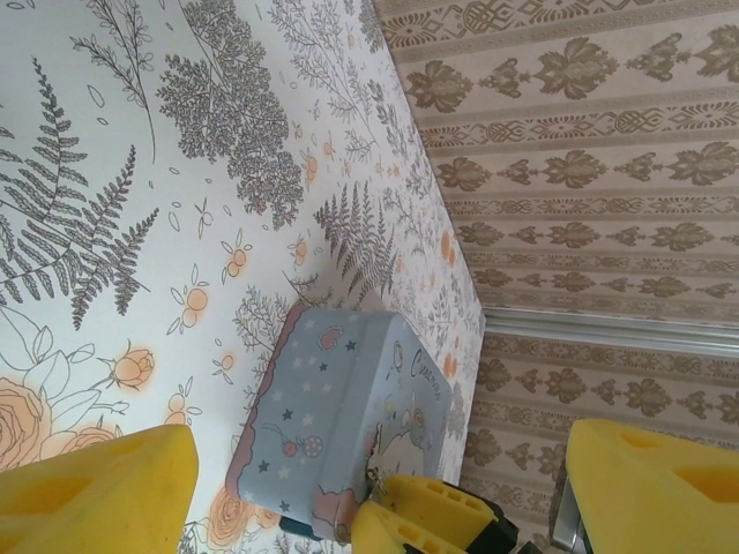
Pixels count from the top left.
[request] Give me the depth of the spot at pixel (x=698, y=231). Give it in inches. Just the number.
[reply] 22.9
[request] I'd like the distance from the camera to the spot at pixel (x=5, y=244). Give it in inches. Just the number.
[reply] 5.9
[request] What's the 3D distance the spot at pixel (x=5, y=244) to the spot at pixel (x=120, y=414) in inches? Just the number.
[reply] 3.3
